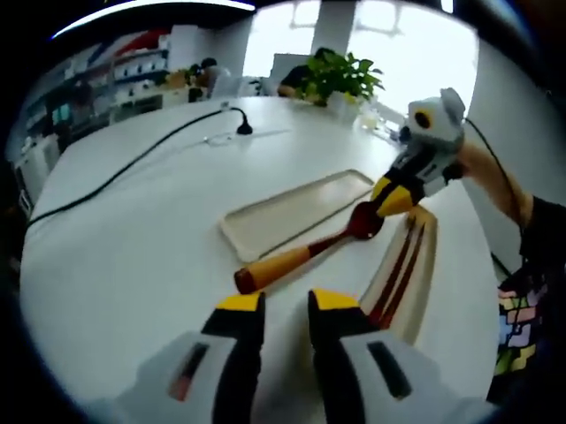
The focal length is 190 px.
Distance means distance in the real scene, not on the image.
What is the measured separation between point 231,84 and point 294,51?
130.4cm

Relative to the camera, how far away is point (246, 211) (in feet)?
0.612

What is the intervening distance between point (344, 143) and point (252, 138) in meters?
0.240

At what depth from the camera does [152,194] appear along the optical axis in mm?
180

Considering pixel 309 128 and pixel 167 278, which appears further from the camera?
pixel 309 128

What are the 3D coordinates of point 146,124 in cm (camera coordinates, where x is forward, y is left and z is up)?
(40.8, 44.7, 27.1)

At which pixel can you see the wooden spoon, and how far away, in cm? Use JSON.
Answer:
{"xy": [305, 252], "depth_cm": 14.4}

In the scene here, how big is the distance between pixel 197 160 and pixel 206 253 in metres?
0.180

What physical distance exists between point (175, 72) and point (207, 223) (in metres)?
2.844

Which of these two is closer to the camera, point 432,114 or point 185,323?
point 185,323

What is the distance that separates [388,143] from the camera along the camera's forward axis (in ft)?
2.029

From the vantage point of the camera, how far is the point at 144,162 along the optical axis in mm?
233

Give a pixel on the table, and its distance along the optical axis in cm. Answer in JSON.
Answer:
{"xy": [133, 256], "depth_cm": 11.6}

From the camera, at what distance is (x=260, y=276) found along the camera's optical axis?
0.122 metres

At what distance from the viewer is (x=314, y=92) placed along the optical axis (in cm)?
79.7

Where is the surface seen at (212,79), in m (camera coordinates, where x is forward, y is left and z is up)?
(1.796, 0.970, 1.684)

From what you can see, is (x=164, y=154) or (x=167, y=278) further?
(x=164, y=154)

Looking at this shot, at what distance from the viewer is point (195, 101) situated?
2057 millimetres

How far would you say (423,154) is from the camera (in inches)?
7.64
